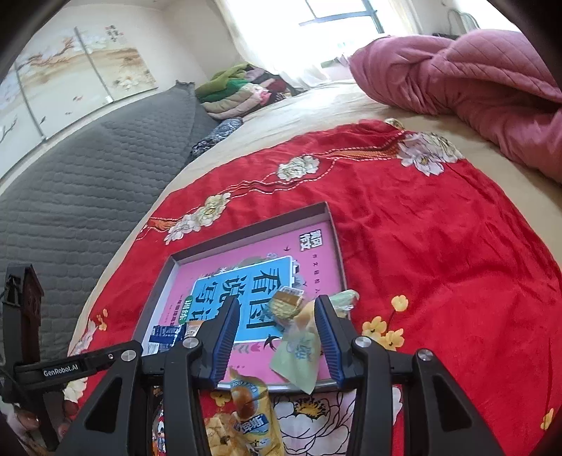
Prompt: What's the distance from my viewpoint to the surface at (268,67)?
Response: Approximately 1.823 meters.

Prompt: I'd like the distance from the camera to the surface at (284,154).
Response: Approximately 0.517 meters.

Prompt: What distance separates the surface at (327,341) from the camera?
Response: Approximately 0.090 meters.

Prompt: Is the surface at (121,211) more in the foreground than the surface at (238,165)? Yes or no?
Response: No.

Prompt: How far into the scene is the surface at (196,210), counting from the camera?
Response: Approximately 0.527 meters.

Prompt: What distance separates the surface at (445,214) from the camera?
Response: Approximately 0.207 meters.

